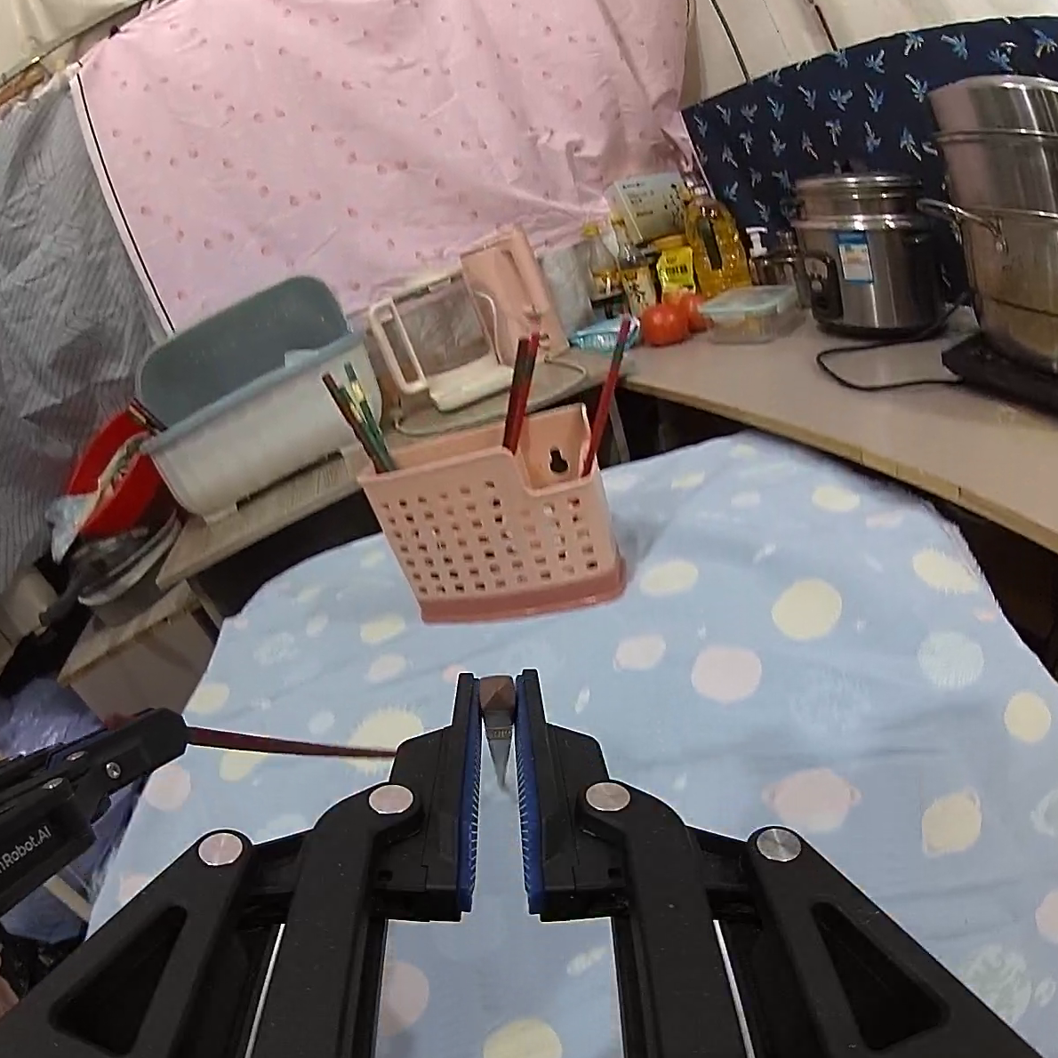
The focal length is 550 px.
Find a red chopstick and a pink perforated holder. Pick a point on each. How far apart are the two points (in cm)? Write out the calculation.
Red chopstick: at (606, 397), depth ≈ 40.1 cm
Pink perforated holder: at (492, 533), depth ≈ 43.0 cm
Difference in the image plane ≈ 13.4 cm
Depth difference = 43.0 - 40.1 = 2.9 cm
Total distance = sqrt(difference in the image plane^2 + depth difference^2) = sqrt(13.4^2 + 2.9^2) = 13.7 cm
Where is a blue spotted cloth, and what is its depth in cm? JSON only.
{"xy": [808, 658], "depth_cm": 31.2}
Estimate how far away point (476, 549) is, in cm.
44.3
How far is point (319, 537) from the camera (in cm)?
82.6
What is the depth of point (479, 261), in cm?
88.4
